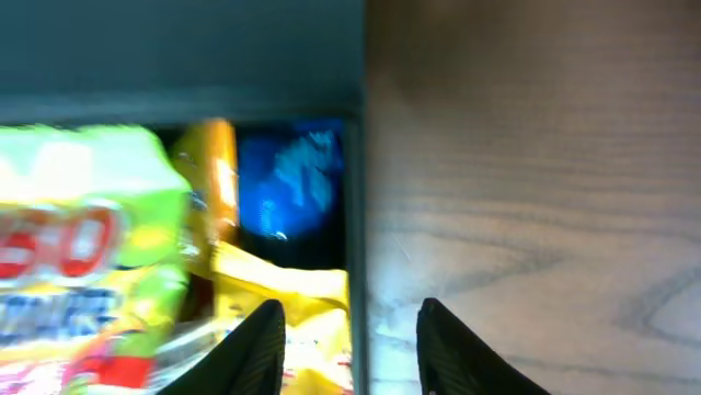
| the packet at x=93, y=192 horizontal side vs hand | Left. |
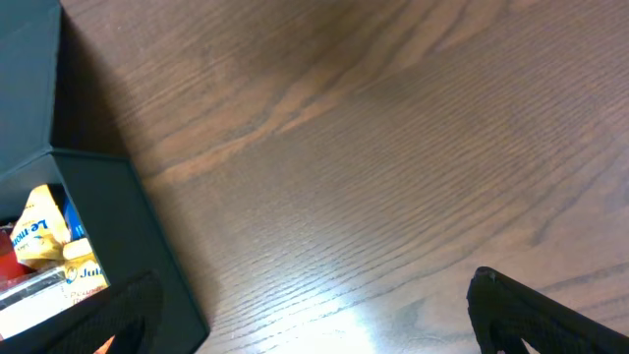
| the packet at x=40, y=235 horizontal side vs hand | Left. |
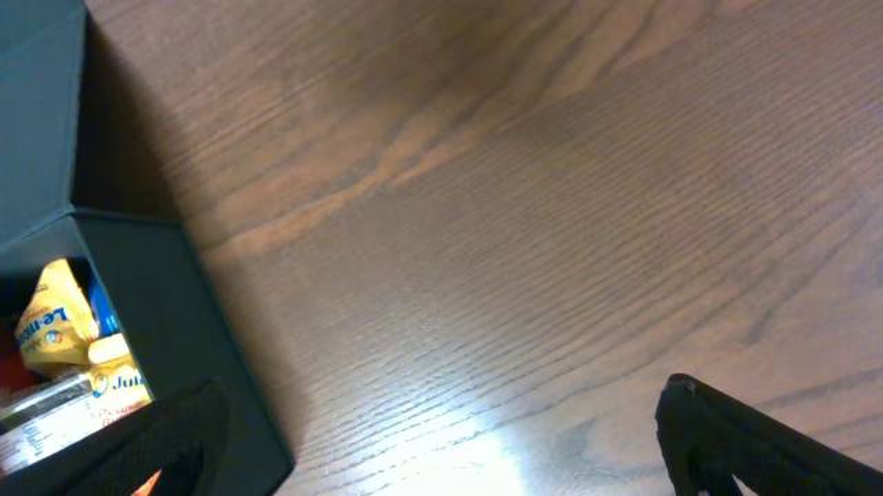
| the dark box at x=135, y=248 horizontal side vs hand | Left. |
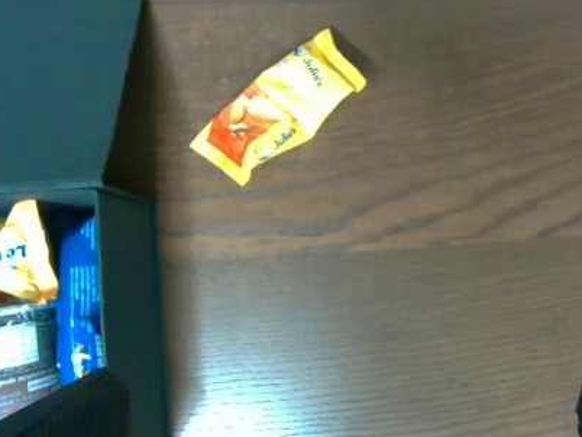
| the dark box at x=12, y=39 horizontal side vs hand | Left. |
